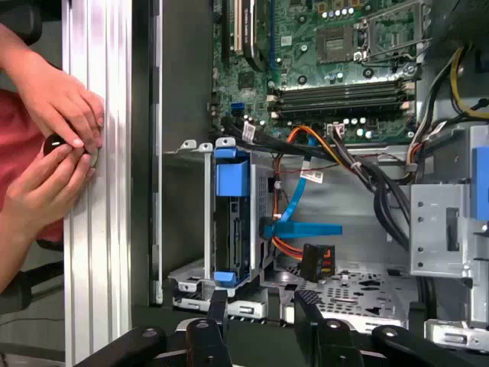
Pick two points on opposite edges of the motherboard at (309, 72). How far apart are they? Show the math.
Physical size ≈ 24.5 cm
Opposite edges: (212, 72), (419, 72)
Size in the image = 419 - 212 = 207 px
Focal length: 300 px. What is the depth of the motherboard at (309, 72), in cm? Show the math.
Depth = focal length × physical size / size in the image = 300 × 24.5 / 207 = 35.5 cm
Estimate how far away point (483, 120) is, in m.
0.31
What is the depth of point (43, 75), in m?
0.40
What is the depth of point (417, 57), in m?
0.33
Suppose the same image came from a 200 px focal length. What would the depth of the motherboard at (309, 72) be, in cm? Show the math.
Depth = focal length × physical size / size in the image = 200 × 24.5 / 207 = 23.7 cm
